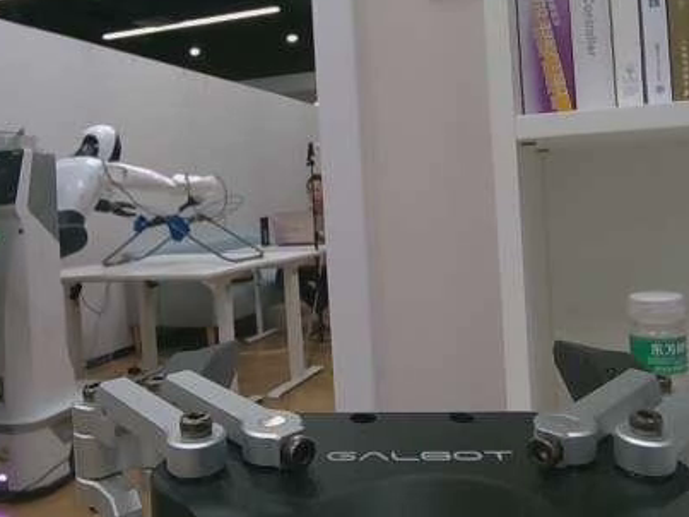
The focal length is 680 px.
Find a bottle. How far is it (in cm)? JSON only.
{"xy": [659, 336], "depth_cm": 49.3}
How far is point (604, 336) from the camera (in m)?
0.711
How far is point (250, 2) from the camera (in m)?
6.920
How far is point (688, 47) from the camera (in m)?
0.511
